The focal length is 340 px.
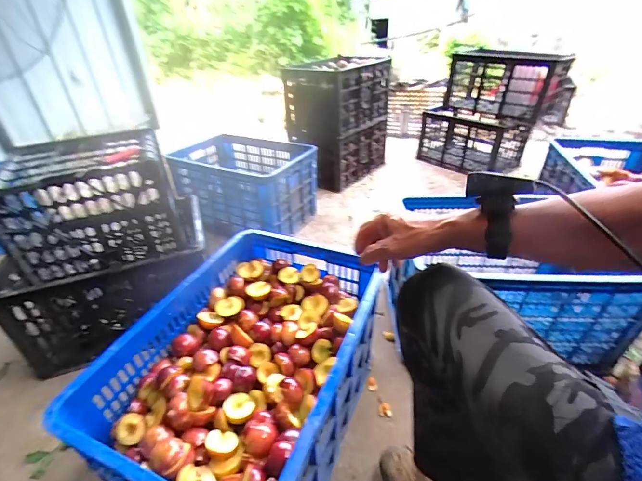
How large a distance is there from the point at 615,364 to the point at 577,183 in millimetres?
594

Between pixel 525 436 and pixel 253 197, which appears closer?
pixel 525 436

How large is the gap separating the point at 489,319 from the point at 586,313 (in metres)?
0.52

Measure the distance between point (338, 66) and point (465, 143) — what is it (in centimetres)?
101.1

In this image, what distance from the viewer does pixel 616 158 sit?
60.02 inches

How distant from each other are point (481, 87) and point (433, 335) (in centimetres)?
208.8

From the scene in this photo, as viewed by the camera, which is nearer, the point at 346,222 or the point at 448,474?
the point at 448,474

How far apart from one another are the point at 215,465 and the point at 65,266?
1.903 ft

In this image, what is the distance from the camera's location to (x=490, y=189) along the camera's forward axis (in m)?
0.40

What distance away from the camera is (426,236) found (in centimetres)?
43.8

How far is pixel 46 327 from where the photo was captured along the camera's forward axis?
809mm

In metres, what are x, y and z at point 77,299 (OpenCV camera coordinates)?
(-0.596, 0.144, 0.807)

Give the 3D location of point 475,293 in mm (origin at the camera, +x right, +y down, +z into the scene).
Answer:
(192, 66, 426)

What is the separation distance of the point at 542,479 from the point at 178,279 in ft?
2.69

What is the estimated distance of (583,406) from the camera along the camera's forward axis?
344 mm

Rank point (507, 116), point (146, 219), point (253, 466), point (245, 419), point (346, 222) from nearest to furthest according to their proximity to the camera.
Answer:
point (253, 466) → point (245, 419) → point (146, 219) → point (346, 222) → point (507, 116)

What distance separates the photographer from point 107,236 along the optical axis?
767 millimetres

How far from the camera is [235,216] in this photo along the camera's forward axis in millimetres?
1378

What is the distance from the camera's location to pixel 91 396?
52.5cm

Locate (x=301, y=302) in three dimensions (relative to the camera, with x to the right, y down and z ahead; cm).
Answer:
(-4.6, 14.1, 77.0)

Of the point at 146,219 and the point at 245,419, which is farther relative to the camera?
the point at 146,219

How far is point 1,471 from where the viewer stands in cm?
69.0

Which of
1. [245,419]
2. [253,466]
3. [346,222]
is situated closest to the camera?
[253,466]
